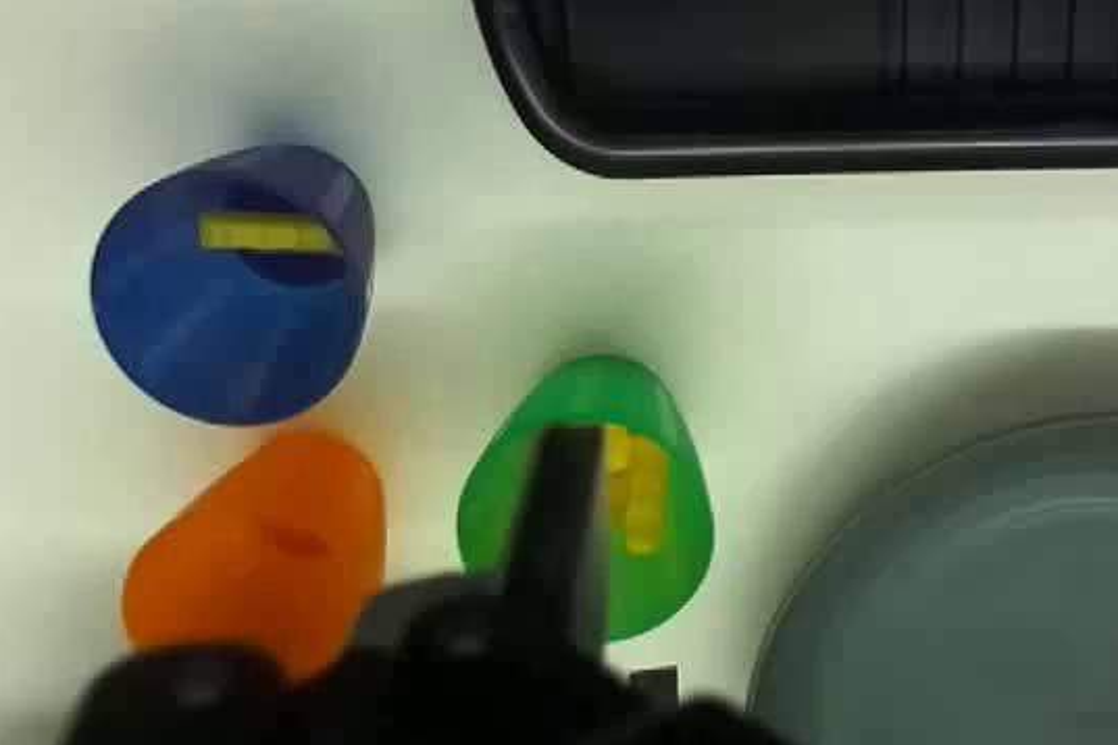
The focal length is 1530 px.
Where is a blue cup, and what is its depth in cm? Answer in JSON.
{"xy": [234, 261], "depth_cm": 50.8}
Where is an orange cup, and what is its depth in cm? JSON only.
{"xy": [261, 573], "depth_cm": 47.7}
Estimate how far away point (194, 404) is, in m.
0.450
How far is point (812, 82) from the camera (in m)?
0.481
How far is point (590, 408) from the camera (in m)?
0.477
